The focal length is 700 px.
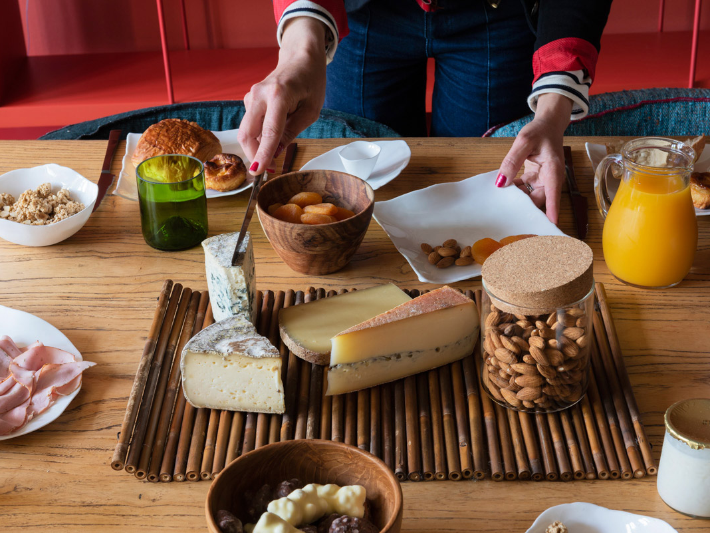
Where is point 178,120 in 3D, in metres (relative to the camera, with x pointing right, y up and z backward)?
(-0.38, 0.32, -1.53)

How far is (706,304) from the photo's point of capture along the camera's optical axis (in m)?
1.08

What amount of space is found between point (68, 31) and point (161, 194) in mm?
2727

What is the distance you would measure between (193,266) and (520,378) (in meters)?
0.62

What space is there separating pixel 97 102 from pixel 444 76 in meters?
1.83

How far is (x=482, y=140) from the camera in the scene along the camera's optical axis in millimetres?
1619

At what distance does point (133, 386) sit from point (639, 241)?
29.9 inches

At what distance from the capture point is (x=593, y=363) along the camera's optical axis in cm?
96

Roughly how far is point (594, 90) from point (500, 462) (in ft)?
8.19

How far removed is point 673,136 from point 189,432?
1.36 m

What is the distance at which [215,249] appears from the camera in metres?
1.01

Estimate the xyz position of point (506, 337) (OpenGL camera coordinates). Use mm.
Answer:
(182, -85, -843)

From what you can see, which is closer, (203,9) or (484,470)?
(484,470)

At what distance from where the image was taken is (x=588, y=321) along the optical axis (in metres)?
0.86

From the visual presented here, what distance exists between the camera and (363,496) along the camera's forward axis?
2.08ft

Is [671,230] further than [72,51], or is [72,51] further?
[72,51]

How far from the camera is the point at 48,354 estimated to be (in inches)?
37.8

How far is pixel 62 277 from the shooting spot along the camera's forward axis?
1194 mm

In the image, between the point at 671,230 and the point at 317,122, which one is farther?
the point at 317,122

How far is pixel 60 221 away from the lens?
1.23m

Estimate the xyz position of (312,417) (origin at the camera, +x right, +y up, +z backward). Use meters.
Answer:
(-0.05, -0.19, -0.88)

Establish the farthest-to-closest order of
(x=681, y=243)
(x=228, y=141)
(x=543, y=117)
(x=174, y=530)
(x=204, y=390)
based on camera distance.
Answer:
(x=228, y=141) → (x=543, y=117) → (x=681, y=243) → (x=204, y=390) → (x=174, y=530)

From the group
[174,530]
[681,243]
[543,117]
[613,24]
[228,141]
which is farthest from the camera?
[613,24]
